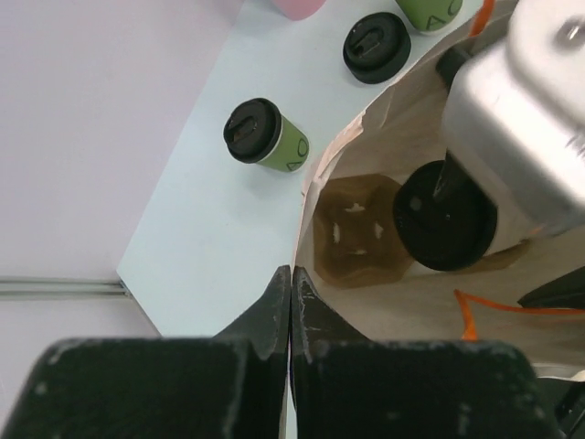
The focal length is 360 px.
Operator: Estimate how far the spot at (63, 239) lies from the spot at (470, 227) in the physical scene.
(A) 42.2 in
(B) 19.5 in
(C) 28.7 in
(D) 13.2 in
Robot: C
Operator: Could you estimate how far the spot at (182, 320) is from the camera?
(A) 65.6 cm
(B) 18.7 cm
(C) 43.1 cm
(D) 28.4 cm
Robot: A
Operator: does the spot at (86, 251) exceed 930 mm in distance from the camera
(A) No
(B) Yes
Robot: A
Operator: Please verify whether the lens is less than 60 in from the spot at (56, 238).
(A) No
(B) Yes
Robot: B
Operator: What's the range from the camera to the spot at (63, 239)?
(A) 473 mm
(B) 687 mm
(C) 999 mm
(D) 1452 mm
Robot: B
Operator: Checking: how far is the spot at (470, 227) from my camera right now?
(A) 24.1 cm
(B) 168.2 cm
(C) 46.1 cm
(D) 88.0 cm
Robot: A
